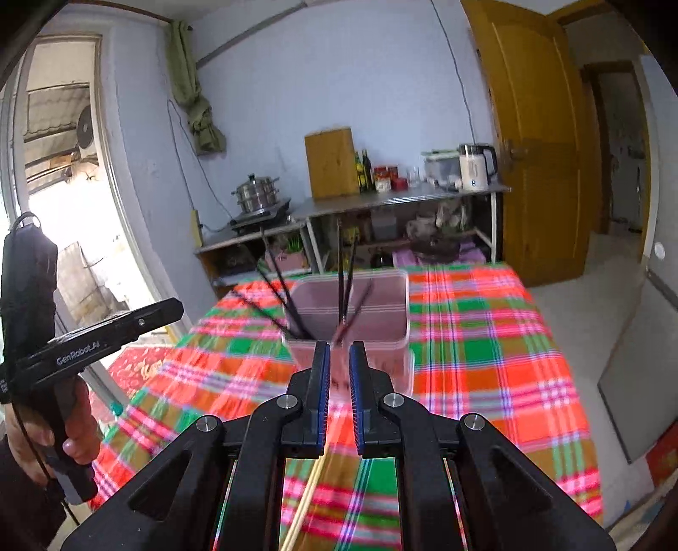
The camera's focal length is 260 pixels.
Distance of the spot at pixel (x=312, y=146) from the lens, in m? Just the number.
1.527
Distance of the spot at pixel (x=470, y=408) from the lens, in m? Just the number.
0.265
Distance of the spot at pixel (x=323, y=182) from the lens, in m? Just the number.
1.619
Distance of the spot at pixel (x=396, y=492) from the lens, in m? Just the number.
0.203
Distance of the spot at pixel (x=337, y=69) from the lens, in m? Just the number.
1.271
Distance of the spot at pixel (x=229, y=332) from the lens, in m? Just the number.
0.529
